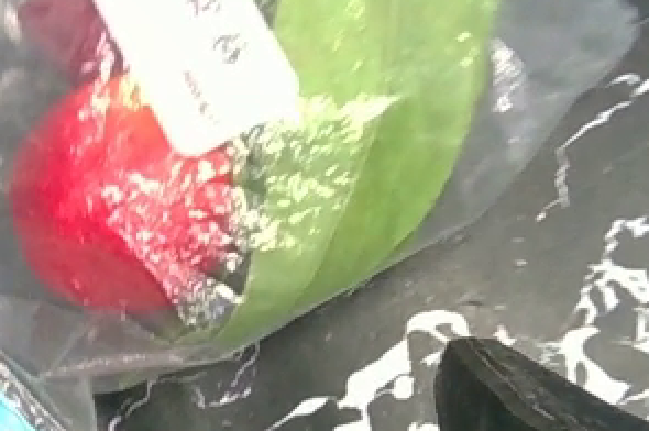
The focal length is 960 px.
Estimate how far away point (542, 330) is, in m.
0.326
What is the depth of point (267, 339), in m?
0.340
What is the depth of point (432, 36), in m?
0.278
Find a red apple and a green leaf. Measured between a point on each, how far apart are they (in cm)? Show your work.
Red apple: pixel (119, 203), depth ≈ 27.1 cm
Green leaf: pixel (383, 16), depth ≈ 27.4 cm
Difference across the image ≈ 9.3 cm
Depth difference = 27.4 - 27.1 = 0.3 cm
Straight-line distance = √(difference across the image² + depth difference²) = √(9.3² + 0.3²) = 9.3 cm
